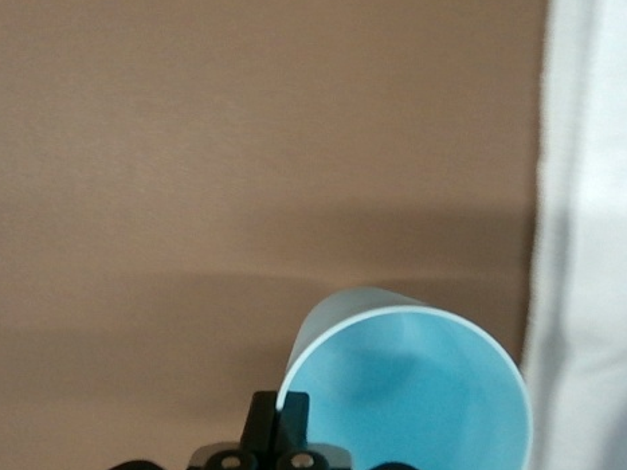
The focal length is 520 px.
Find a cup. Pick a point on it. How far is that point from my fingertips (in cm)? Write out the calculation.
Where the fingertips would meet: pixel (279, 442), depth ≈ 16.4 cm
Cup: pixel (407, 382), depth ≈ 22.2 cm
Forward = object depth - fingertip depth = 22.2 - 16.4 = 5.8 cm
Right of the fingertips ≈ 5.1 cm
Down from the fingertips ≈ -0.4 cm
Distance = √(forward² + right² + down²) = √(5.8² + 5.1² + (-0.4)²) = 7.7 cm
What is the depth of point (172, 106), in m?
0.25
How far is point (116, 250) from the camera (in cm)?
25.8
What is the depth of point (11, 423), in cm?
26.6
